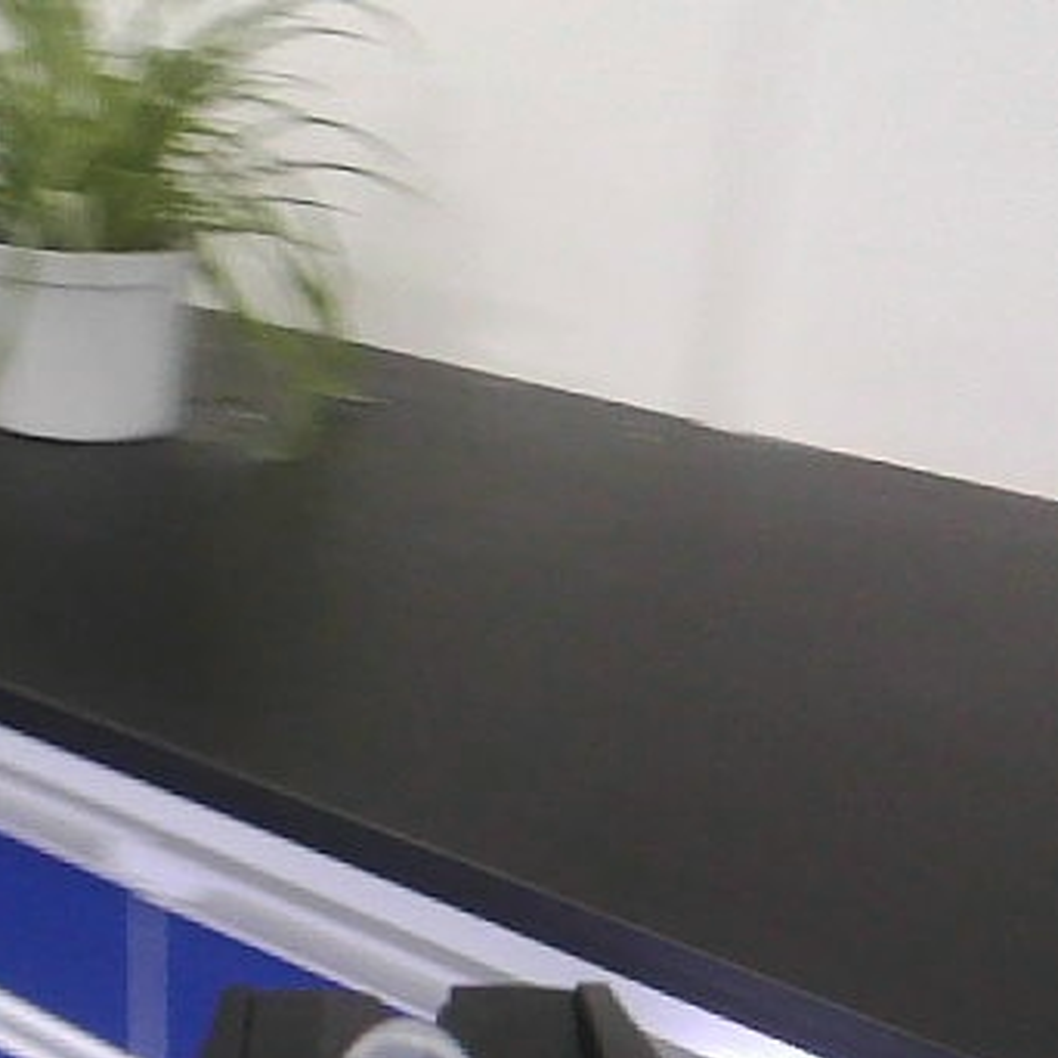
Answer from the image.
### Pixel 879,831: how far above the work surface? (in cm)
roughly 0.0 cm

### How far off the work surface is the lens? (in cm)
roughly 33.4 cm

